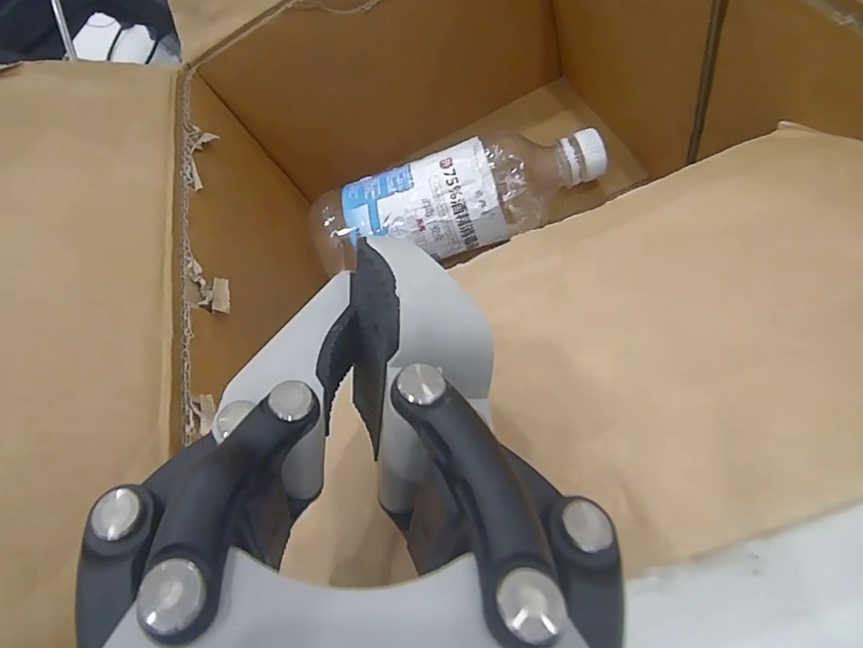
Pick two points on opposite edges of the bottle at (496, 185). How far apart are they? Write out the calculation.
Physical size ≈ 18.4 cm
Opposite edges: (317, 253), (604, 146)
Apparent size = √((604 - 317)² + (253 - 146)²) = 306 px
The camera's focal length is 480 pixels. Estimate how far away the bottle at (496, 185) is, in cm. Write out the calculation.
Depth = focal length · physical size / apparent size = 480 · 18.4 / 306 = 28.9 cm
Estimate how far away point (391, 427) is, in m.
0.085
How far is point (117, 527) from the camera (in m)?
0.067
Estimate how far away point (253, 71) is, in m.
0.298
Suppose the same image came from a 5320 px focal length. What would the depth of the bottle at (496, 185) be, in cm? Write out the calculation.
Depth = focal length · physical size / apparent size = 5320 · 18.4 / 306 = 319.9 cm
